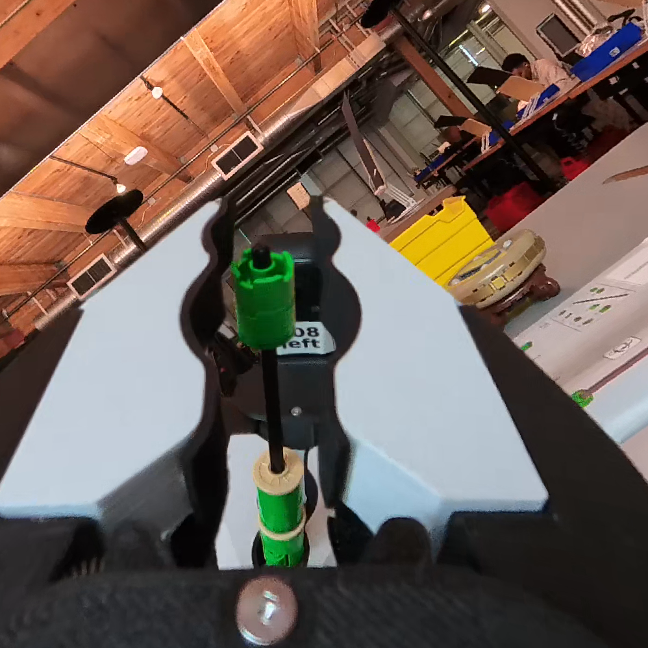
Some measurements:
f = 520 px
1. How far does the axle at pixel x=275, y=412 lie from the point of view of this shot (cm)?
Close to 16.1 centimetres.
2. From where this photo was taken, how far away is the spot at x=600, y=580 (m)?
0.064 metres from the camera.
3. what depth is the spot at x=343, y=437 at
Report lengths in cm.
I'd say 7.5 centimetres.
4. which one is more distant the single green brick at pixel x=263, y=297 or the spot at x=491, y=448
That would be the single green brick at pixel x=263, y=297.
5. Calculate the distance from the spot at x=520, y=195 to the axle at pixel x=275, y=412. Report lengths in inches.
Close to 194.0 inches.
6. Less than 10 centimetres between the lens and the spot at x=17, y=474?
yep
